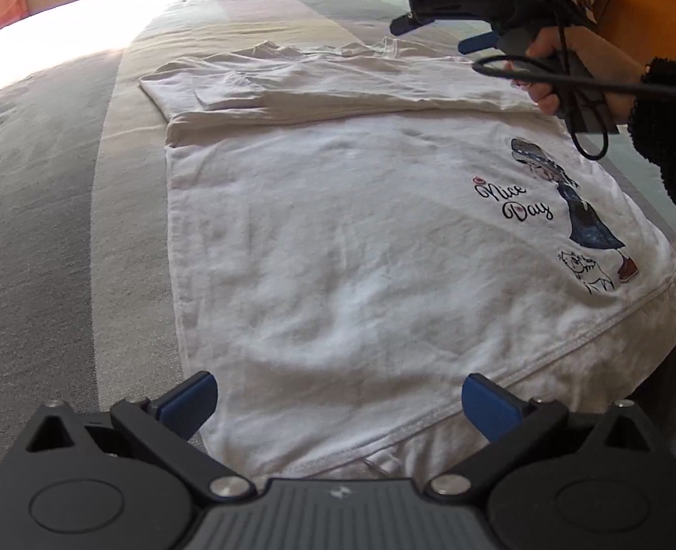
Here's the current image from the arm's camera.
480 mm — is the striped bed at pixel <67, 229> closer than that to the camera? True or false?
true
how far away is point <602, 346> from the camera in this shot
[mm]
approx. 210 mm
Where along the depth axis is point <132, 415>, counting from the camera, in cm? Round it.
approx. 8 cm
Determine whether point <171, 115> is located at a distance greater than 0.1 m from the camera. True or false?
true
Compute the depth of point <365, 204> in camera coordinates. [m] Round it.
approx. 0.25 m
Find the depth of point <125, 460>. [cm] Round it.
approx. 6 cm
